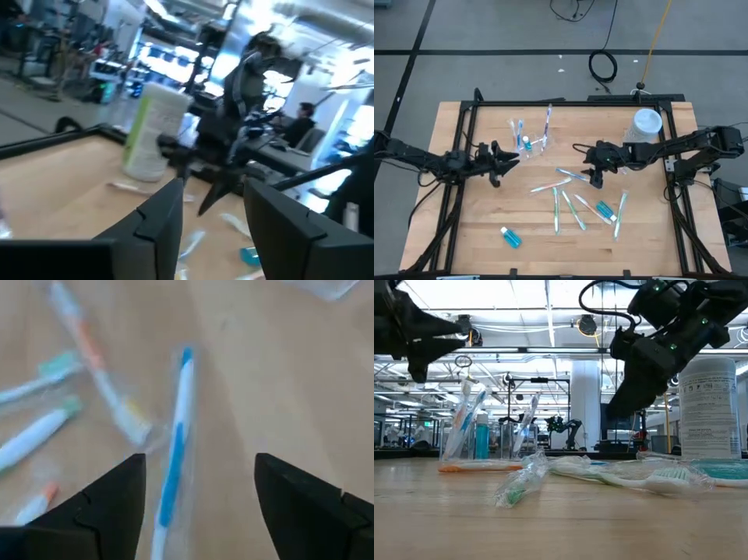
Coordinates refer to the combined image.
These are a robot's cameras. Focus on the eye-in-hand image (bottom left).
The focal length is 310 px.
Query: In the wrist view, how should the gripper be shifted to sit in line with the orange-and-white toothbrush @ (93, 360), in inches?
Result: left 2.7, up 0.5
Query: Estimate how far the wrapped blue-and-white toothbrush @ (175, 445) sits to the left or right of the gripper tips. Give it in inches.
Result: left 0.3
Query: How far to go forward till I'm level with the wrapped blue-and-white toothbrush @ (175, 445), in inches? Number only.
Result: 3.1
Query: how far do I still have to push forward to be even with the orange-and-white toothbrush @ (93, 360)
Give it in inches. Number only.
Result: 5.3
